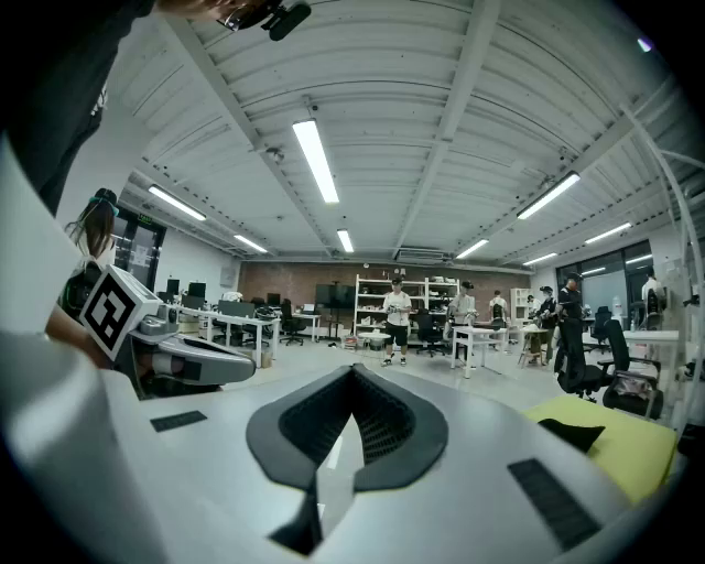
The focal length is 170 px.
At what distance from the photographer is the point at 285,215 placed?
3.208 metres

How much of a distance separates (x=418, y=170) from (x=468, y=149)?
2.331 ft

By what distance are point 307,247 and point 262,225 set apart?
1406 mm

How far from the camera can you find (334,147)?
166.3 cm

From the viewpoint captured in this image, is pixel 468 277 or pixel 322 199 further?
pixel 468 277

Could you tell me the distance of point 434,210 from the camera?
2.848 meters

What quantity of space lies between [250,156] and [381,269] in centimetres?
410.7

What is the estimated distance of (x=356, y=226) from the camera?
3675mm

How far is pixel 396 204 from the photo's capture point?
2.781 m

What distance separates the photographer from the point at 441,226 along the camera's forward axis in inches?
132.35

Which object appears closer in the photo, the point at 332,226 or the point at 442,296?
the point at 332,226

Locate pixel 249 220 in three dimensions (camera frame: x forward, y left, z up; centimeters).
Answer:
(338.5, 244.2, 147.1)

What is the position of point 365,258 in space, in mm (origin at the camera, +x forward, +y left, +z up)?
(4943, -326, 765)

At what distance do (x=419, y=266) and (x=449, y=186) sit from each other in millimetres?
2919

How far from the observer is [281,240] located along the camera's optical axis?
14.773 ft

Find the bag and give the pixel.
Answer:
(571, 433)

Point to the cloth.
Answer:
(622, 441)

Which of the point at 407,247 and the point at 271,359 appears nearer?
the point at 271,359

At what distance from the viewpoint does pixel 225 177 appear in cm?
200.2
